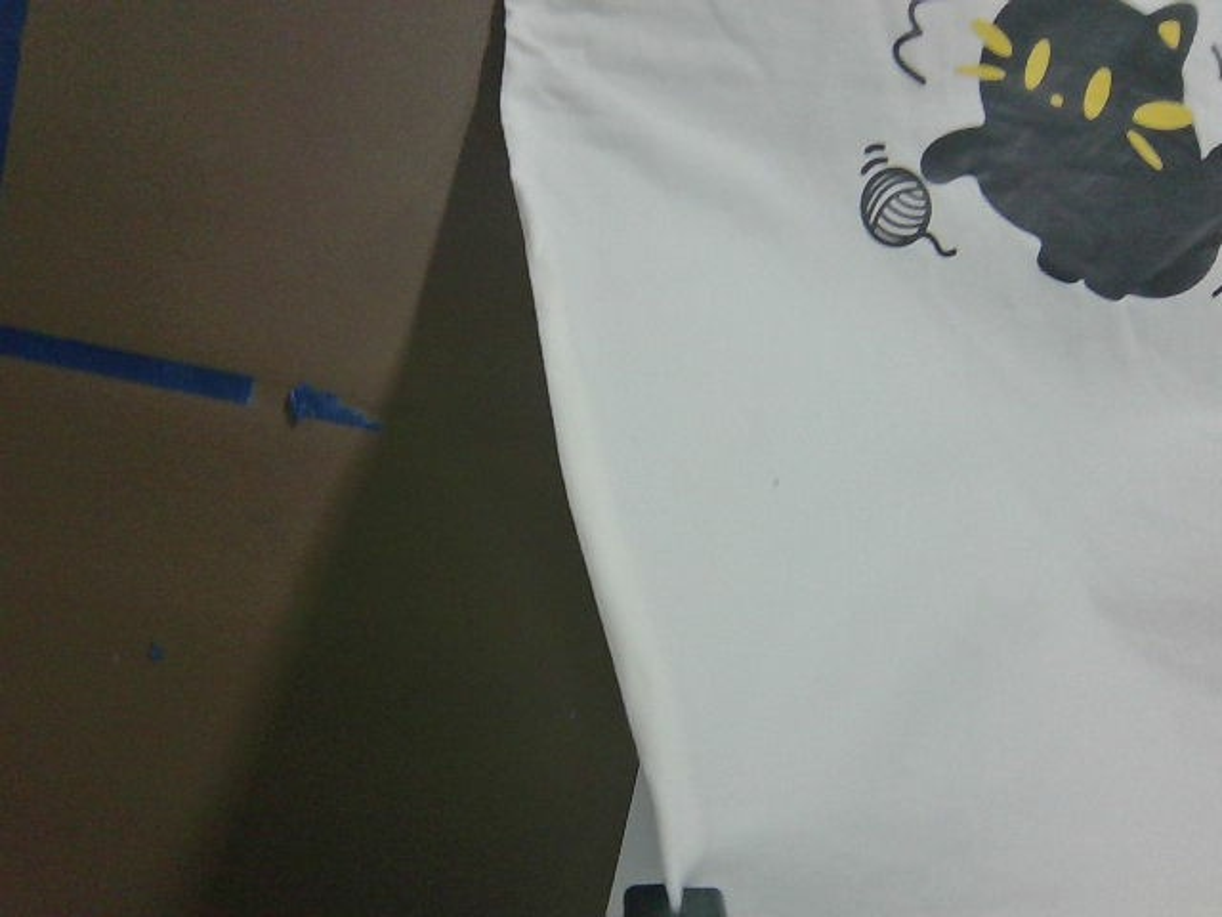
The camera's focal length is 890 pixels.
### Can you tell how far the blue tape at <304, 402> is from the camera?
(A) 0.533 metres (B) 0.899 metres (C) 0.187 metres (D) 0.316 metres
D

